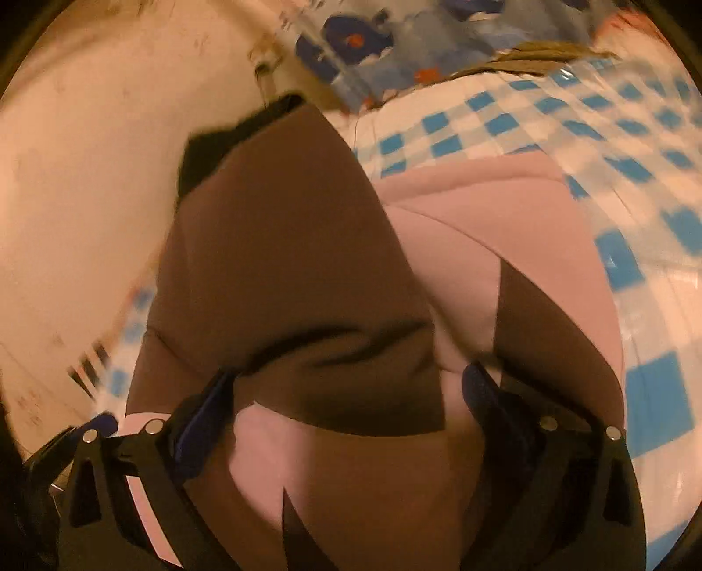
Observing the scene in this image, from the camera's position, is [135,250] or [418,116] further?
[135,250]

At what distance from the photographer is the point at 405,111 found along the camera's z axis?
0.528 meters

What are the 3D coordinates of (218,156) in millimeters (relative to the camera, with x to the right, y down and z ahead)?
(-432, -445, 712)

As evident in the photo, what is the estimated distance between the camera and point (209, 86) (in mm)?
832

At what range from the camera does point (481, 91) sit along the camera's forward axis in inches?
16.26

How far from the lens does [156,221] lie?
2.266ft

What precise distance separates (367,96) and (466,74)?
369 millimetres

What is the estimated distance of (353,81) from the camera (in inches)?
27.76

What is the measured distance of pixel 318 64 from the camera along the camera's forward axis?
0.656 meters

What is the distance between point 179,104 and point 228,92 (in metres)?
0.257

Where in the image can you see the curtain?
[395,44]

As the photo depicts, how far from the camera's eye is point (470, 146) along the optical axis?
0.372 meters

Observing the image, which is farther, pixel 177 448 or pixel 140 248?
pixel 140 248

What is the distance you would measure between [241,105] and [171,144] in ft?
1.341

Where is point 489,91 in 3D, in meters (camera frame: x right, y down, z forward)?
(0.292, -0.433, 0.398)

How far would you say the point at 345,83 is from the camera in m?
0.708

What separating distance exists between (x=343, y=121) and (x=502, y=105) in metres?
0.492

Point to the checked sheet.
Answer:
(636, 185)

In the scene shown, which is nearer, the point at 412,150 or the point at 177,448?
the point at 177,448
